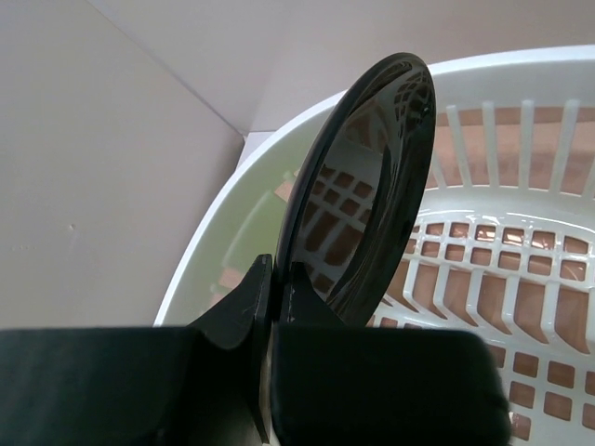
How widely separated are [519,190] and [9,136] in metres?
0.447

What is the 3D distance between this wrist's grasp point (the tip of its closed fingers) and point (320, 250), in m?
0.017

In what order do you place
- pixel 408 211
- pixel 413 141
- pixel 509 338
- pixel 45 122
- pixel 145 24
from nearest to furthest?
pixel 413 141 → pixel 408 211 → pixel 509 338 → pixel 45 122 → pixel 145 24

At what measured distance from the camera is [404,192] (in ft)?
0.660

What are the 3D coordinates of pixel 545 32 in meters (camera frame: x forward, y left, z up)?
(0.256, -0.176, 0.137)

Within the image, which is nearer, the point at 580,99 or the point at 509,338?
the point at 580,99

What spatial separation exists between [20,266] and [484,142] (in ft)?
1.377

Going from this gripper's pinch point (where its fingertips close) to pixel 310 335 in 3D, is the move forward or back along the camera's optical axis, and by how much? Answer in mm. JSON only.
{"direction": "back", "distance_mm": 115}

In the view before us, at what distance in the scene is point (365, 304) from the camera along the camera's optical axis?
0.670ft

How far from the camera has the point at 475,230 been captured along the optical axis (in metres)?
0.328

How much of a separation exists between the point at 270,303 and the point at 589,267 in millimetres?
288

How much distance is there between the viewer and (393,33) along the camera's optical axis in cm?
29.7

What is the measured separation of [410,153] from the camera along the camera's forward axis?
189mm

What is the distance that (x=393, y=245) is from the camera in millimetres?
211

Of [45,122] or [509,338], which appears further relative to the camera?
[45,122]

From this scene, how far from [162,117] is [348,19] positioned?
0.864ft

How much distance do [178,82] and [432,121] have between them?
0.374 metres

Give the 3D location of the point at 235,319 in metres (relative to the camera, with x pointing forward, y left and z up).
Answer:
(0.085, 0.014, -0.022)

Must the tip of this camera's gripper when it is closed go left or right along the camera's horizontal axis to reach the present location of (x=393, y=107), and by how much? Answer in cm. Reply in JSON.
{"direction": "right", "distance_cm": 4.8}

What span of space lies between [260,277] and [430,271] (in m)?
0.243

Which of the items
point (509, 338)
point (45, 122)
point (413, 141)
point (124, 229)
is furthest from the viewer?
point (124, 229)

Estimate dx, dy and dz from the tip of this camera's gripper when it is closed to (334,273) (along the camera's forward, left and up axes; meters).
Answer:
(0.015, -0.023, -0.005)

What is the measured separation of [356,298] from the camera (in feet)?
0.631

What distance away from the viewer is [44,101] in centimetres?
34.6

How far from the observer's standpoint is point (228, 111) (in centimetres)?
50.6

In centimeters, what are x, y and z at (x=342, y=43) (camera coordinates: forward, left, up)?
(32.4, -4.0, 16.3)

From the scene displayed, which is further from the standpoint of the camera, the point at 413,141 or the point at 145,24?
the point at 145,24
